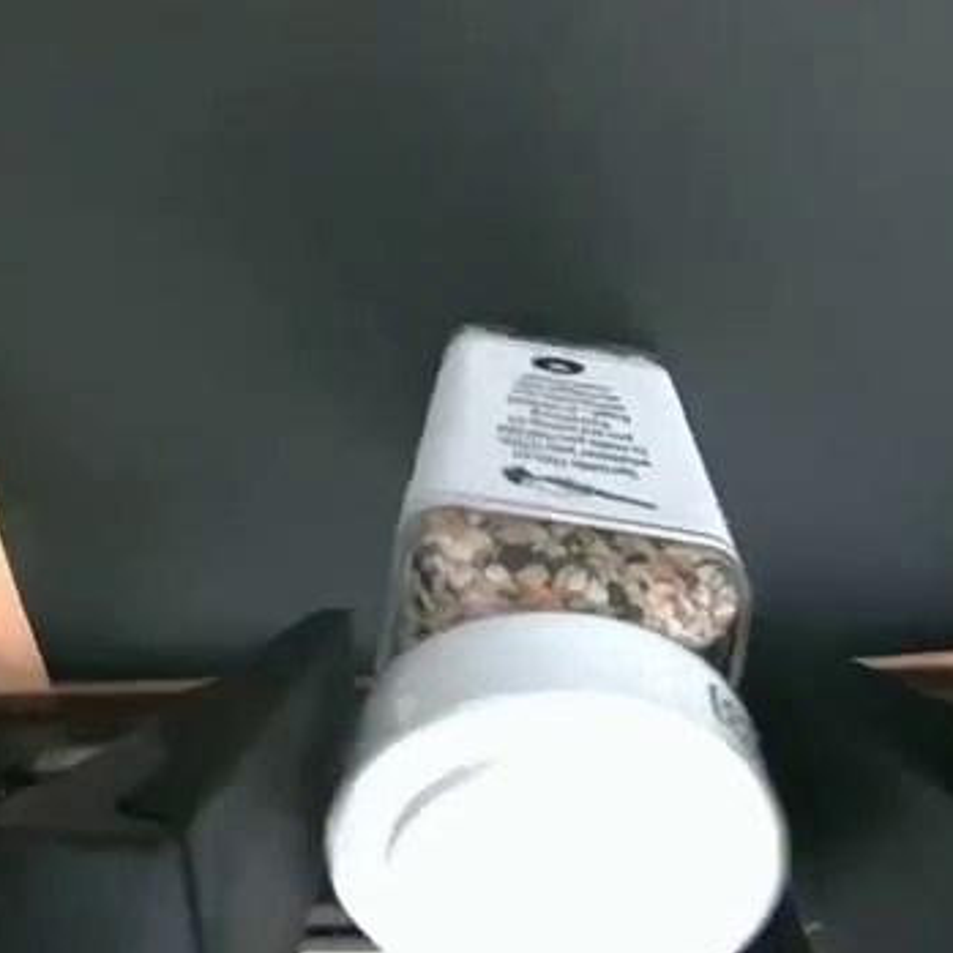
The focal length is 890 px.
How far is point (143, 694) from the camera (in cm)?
21.0
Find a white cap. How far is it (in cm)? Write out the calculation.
Pixel: (558, 836)
Endpoints: (339, 798), (771, 798)
Size in the image = 771 - 339 = 432 px
True size ≈ 3.9 cm
Depth = focal length * true size / size in the image = 890 * 3.9 / 432 = 8.0 cm
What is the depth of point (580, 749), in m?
0.08
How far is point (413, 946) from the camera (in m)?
0.09
